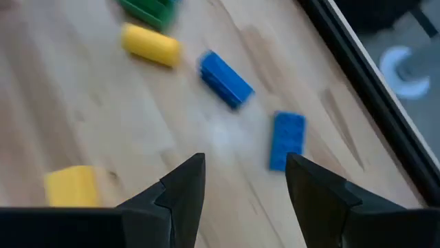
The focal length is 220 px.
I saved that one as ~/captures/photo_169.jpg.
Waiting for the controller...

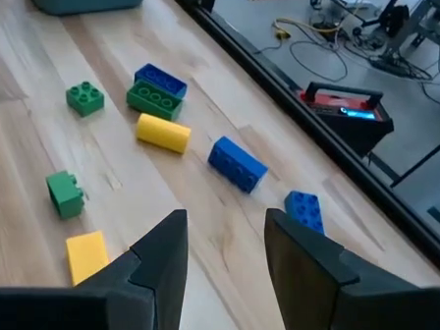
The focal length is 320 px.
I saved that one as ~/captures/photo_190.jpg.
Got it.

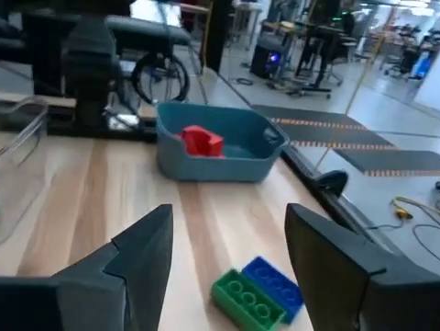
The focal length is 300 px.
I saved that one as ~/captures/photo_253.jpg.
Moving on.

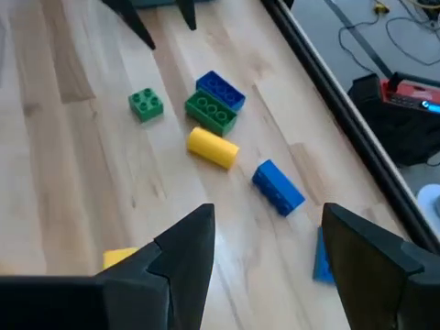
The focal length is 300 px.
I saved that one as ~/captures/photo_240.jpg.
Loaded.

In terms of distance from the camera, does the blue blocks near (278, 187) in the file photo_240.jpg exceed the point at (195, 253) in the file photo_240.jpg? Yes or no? Yes
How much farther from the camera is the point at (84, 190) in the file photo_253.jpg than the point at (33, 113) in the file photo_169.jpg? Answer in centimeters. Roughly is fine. 15 cm
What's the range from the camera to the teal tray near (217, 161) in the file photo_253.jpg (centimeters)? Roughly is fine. About 45 cm
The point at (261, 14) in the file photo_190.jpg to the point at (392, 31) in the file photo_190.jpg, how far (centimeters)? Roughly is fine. About 134 cm
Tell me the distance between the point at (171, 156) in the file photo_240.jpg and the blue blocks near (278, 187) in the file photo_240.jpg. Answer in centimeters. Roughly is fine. About 14 cm
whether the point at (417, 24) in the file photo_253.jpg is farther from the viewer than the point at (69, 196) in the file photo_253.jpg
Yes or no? Yes
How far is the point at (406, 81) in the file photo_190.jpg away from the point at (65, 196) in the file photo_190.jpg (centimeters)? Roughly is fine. About 313 cm
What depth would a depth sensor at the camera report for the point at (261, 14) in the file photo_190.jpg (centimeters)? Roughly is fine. About 286 cm
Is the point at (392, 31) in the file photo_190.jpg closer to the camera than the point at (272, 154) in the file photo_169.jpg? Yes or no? No
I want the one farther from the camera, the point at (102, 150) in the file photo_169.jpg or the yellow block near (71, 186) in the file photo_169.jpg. The point at (102, 150) in the file photo_169.jpg
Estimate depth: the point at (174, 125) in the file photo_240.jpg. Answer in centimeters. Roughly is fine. About 40 cm
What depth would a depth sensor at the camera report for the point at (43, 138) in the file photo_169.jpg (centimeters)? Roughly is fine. About 24 cm
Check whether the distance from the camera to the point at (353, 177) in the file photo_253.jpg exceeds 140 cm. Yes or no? Yes
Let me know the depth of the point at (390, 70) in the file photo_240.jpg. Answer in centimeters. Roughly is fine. About 195 cm
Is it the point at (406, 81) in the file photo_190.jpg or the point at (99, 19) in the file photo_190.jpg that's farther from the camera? The point at (406, 81) in the file photo_190.jpg
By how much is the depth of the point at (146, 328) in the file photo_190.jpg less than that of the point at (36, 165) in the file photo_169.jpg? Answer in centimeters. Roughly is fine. 18 cm
